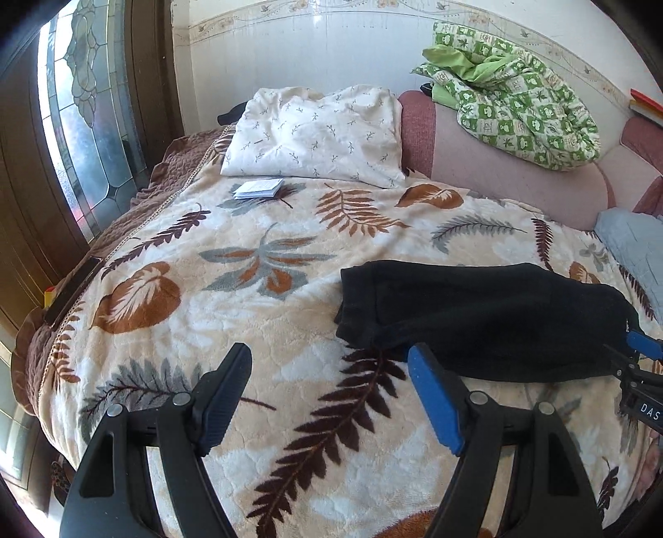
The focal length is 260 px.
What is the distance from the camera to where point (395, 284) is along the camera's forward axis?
0.262m

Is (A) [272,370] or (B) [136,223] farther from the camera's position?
(B) [136,223]

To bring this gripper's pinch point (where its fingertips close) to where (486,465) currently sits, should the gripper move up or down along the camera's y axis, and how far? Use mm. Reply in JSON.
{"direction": "down", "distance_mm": 19}

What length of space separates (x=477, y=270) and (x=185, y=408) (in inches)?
13.28

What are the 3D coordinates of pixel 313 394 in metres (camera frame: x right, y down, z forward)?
(-0.013, 0.095, 0.192)

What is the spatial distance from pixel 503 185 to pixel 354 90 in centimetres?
44.9

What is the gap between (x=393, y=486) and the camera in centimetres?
14.1

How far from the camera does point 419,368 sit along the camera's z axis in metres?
0.104

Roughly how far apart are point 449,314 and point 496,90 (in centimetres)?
59.6

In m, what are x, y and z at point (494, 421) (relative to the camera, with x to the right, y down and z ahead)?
(0.055, 0.049, 0.062)

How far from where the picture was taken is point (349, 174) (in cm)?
46.7

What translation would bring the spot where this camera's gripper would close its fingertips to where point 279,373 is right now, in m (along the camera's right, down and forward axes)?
(-0.042, 0.045, 0.069)

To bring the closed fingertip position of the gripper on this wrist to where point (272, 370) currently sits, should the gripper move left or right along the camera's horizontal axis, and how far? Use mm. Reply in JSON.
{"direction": "left", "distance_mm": 49}

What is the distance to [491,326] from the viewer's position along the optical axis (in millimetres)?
211

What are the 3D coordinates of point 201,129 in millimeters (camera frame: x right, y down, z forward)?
(-582, -671, 901)

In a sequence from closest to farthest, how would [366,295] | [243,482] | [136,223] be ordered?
[243,482], [366,295], [136,223]

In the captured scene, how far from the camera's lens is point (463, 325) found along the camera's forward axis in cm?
20.6

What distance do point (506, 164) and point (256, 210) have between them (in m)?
0.582

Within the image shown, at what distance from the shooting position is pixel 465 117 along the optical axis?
1.403 feet

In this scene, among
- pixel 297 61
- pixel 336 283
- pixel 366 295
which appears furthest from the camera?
pixel 297 61

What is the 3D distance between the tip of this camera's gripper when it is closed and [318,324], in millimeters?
108

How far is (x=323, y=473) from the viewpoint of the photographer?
148 millimetres

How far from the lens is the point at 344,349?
0.229 m

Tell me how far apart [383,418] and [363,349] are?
0.069 metres

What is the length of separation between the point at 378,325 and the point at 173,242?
1.077 ft

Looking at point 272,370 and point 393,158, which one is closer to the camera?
point 272,370

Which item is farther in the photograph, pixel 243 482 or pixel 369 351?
pixel 369 351
